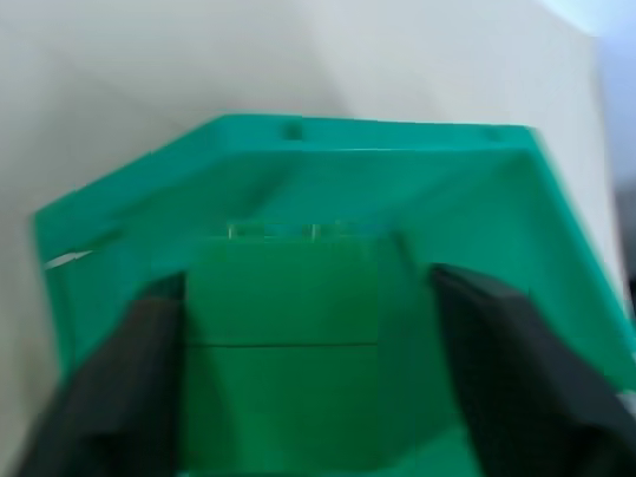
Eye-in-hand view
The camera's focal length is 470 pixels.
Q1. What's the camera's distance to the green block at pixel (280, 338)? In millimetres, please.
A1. Estimated at 85 mm.

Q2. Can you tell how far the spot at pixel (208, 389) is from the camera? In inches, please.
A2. Roughly 3.2 in from the viewpoint.

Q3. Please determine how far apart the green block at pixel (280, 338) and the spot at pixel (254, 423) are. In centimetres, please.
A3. They're about 1.6 cm apart.

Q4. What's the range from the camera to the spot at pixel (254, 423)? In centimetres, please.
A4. Estimated at 8.2 cm.

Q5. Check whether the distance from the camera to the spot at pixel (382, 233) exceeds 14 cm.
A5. Yes

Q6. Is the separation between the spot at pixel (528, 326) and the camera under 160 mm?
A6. Yes

